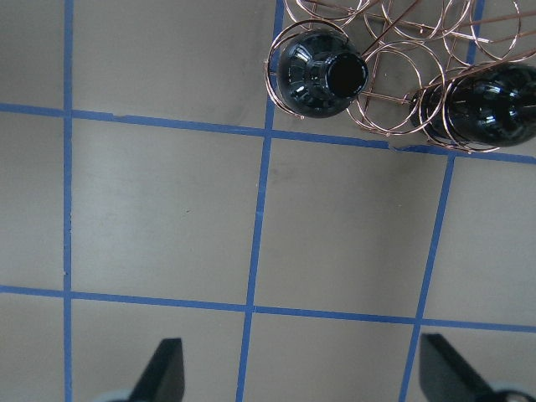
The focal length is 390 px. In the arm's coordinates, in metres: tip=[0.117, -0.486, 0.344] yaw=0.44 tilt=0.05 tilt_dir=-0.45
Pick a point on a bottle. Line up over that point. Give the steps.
Bottle: pixel (322, 73)
Spot straight below the gripper: (270, 204)
Error right in the picture ≈ 0.025 m
Error up in the picture ≈ 0.121 m
Picture right, in the arm's axes = (cos(yaw), sin(yaw)) = (cos(0.44), sin(0.44)) = (0.905, 0.426)
Picture up, in the arm's axes = (-sin(yaw), cos(yaw)) = (-0.426, 0.905)
Move = error right × picture right + error up × picture up = 0.025 × (0.905, 0.426) + 0.121 × (-0.426, 0.905) = (-0.029, 0.120) m
Target = tip + move = (0.117, -0.486) + (-0.029, 0.120) = (0.088, -0.366) m
Distance to move = √((-0.029)² + 0.120²) = 0.123 m
Lined up to begin with (within 0.02 m)? 0.123 ≥ 0.02, so no
